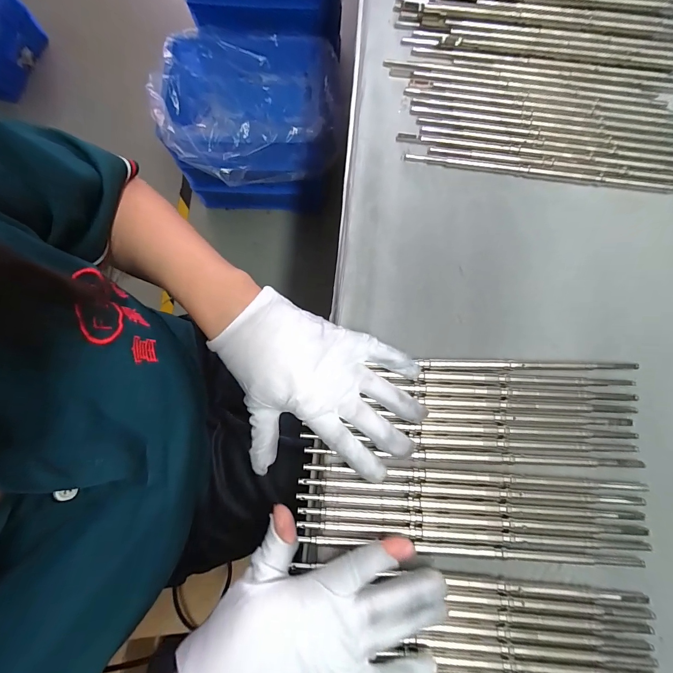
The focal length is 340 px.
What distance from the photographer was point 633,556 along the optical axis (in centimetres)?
26.5

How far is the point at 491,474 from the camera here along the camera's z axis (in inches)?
10.70

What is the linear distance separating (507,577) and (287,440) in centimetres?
20.3

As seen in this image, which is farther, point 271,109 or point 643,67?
point 271,109

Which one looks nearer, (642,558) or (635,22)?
(642,558)

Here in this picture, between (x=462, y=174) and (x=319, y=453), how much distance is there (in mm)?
279

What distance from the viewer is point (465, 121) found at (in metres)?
0.324

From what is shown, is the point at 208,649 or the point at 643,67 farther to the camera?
the point at 643,67

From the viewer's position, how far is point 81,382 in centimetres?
18.5

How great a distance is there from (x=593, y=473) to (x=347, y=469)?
0.193 meters

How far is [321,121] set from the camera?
31.94 inches

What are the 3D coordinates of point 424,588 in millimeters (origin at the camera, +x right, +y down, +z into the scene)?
(59, 171, 235)

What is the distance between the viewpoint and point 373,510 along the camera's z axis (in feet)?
0.869

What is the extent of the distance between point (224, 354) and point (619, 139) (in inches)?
15.71

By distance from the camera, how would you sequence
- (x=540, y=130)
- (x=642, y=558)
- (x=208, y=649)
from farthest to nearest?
(x=540, y=130), (x=642, y=558), (x=208, y=649)

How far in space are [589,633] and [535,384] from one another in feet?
0.589

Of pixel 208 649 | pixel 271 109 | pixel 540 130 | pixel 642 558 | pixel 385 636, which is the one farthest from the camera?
pixel 271 109

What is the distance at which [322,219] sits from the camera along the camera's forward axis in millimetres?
1098

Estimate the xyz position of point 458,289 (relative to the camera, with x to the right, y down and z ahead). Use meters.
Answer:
(0.106, -0.041, 0.304)

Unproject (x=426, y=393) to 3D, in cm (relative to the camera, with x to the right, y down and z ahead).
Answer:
(7.2, 4.6, 28.1)

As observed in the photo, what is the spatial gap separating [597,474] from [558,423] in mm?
47

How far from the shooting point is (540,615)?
10.06 inches

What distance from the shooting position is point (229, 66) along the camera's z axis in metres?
0.918
